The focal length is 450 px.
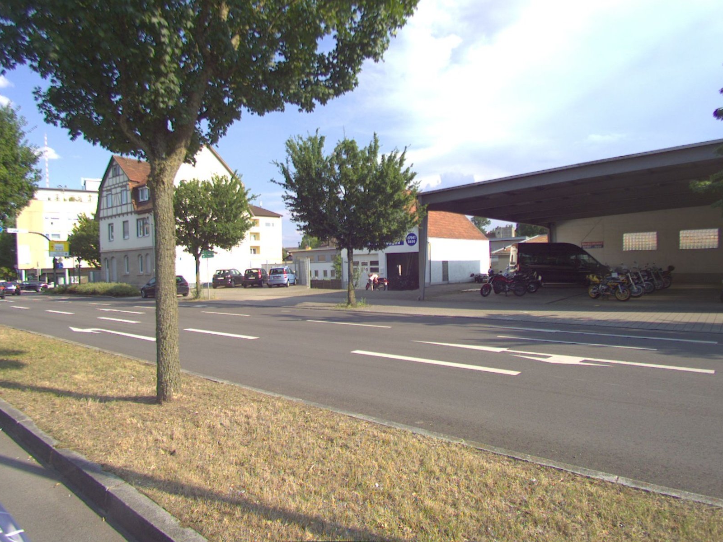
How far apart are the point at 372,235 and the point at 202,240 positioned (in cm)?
1429

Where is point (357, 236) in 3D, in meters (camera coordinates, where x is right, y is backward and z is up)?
(-0.19, -18.36, 1.35)

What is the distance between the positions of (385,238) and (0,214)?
1310 cm

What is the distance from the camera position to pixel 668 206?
28.7 metres

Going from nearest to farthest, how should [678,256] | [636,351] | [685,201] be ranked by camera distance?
[636,351]
[685,201]
[678,256]

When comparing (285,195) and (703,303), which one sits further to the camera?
(285,195)

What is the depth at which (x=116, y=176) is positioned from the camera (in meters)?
39.1

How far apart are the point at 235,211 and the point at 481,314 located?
15996 millimetres

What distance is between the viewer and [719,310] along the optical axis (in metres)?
14.5

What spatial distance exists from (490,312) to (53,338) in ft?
42.6

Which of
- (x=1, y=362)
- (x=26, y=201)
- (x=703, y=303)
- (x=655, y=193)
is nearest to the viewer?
(x=1, y=362)

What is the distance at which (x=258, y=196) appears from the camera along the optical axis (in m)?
26.6

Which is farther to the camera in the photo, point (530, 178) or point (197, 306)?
point (197, 306)

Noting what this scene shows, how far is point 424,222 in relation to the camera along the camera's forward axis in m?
20.9

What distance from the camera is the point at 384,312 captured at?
55.2 ft

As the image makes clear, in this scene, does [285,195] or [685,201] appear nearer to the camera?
[285,195]

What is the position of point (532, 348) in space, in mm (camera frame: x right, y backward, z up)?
(3249, -8785, -1433)

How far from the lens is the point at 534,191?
21.6 m

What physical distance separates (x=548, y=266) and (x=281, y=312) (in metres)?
17.1

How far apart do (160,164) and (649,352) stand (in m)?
8.41

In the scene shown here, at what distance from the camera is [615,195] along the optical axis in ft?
76.5

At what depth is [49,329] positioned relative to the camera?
1286cm

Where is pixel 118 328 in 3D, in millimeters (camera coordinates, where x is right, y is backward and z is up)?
(-7107, -12773, -1642)
